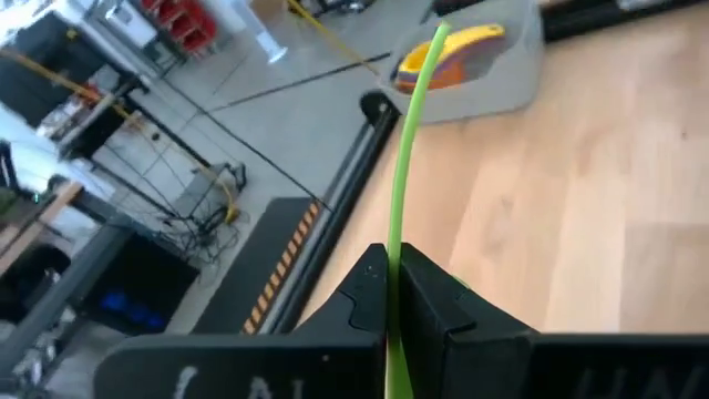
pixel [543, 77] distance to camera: 1.5ft
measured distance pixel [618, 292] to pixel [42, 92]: 8.9ft
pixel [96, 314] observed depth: 6.1ft
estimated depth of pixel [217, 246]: 7.7ft
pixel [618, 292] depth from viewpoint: 0.9ft
